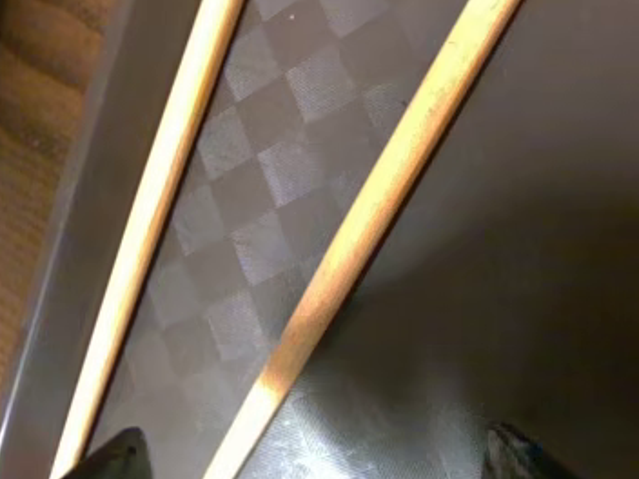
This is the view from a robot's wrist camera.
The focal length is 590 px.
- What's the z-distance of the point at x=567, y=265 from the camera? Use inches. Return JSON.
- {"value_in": 3.9}
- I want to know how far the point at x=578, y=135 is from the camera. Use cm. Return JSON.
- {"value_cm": 9.8}
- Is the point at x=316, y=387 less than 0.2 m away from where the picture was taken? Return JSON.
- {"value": true}
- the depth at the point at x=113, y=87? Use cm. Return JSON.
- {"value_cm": 13.9}
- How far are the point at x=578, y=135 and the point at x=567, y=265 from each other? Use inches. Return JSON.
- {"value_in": 0.8}
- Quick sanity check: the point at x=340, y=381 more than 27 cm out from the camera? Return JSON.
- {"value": false}
